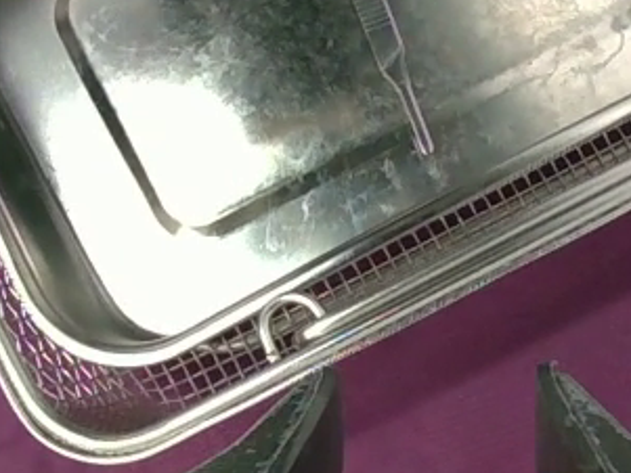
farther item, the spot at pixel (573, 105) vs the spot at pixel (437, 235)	The spot at pixel (573, 105)
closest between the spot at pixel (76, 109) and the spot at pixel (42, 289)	The spot at pixel (42, 289)
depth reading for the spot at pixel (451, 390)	0.278 m
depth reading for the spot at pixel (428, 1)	0.291 m
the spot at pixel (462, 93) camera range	0.286 m
